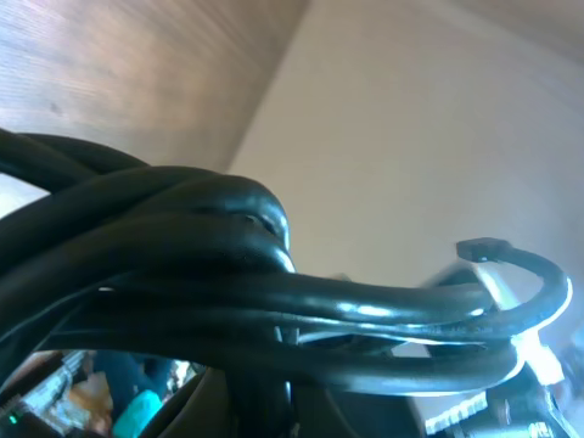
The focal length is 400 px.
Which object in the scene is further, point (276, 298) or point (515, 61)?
point (515, 61)

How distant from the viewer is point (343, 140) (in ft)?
2.691

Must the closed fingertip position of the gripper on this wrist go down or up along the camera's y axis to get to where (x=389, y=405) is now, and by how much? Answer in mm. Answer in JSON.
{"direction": "down", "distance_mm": 54}

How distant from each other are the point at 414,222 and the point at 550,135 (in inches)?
11.41

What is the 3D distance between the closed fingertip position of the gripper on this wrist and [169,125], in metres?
0.451

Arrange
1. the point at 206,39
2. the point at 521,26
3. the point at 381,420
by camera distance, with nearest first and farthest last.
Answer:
the point at 381,420
the point at 206,39
the point at 521,26

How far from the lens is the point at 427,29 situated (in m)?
0.756

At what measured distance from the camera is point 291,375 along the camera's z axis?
0.234 feet

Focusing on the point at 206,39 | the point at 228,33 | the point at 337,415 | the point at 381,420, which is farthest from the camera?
the point at 228,33

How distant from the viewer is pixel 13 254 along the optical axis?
0.218 ft

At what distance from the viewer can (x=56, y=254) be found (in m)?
0.067

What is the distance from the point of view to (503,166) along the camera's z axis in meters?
0.785

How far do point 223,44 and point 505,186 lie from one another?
601 millimetres

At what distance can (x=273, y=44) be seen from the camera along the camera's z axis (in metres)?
0.687

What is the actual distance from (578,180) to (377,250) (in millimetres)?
391

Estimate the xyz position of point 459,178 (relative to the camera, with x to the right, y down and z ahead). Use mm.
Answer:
(329, -80, 801)

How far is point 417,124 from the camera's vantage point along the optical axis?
2.604 feet

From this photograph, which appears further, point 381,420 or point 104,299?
point 381,420

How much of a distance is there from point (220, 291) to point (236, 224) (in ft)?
0.043

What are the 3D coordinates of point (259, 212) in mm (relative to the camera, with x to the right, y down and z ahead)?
(-7, -1, 86)

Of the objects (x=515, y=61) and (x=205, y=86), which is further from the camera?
(x=515, y=61)

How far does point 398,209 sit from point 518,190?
226 millimetres

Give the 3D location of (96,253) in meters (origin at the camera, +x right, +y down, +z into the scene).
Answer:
(-0.035, 0.006, 0.068)

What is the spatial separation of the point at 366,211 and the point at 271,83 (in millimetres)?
328

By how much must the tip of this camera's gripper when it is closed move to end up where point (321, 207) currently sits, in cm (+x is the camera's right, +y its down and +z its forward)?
(6.9, -5.9, 75.6)

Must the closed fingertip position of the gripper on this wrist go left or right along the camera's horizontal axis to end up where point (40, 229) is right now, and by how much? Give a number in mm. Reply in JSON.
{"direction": "left", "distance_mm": 38}

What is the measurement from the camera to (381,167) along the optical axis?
819 mm
